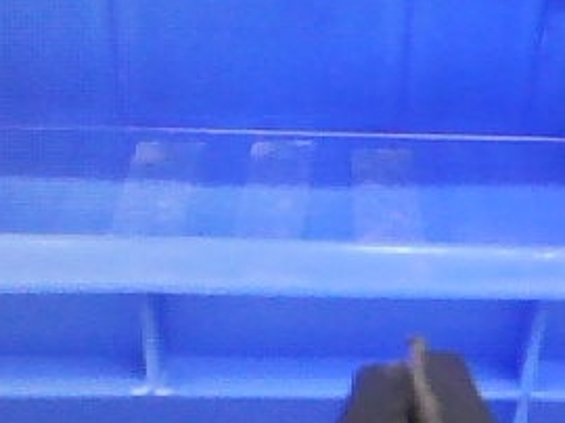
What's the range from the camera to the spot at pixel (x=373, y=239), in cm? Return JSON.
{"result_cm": 42.9}
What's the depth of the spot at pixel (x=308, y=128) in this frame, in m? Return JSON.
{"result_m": 0.491}
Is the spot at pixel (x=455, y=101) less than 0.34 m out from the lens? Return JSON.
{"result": false}
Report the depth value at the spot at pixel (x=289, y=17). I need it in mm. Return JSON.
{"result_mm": 460}
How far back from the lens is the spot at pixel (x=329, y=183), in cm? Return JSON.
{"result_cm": 46.2}
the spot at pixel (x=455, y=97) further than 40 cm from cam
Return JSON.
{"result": true}
